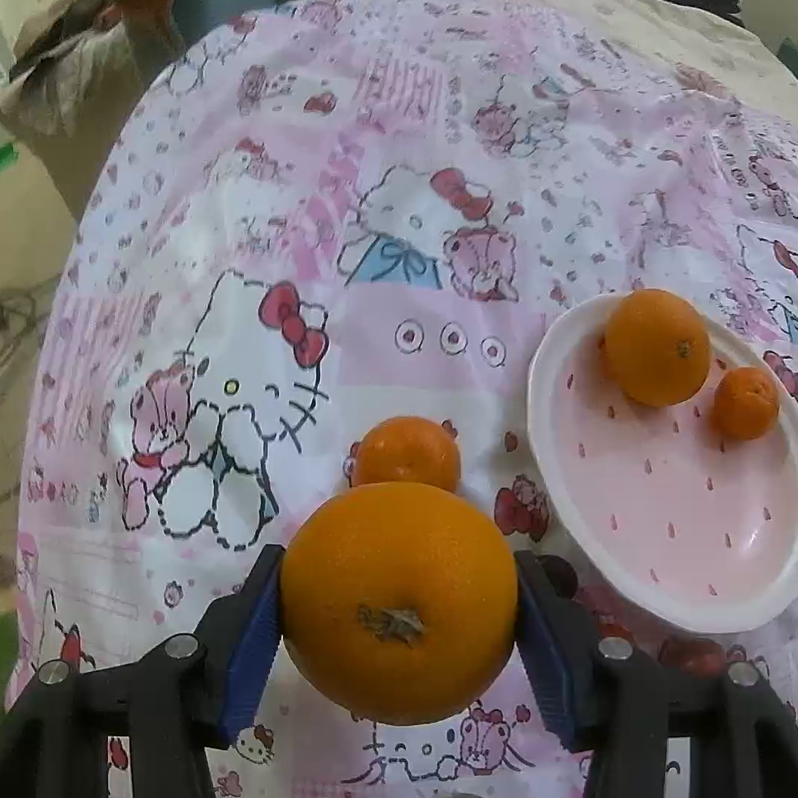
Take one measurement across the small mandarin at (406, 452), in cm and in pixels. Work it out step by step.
Real size ≈ 4.2 cm
Endpoints: (356, 449), (460, 456)
Size in the image = √((460 − 356)² + (456 − 449)²) = 104 px
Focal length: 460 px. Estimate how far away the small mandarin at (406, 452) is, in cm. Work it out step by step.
Distance = focal length × real size ÷ size in the image = 460 × 4.2 ÷ 104 = 18.6 cm
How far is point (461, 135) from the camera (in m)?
0.329
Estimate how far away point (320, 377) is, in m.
0.215
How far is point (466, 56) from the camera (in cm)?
36.0
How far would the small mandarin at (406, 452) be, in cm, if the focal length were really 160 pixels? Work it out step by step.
Distance = focal length × real size ÷ size in the image = 160 × 4.2 ÷ 104 = 6.5 cm
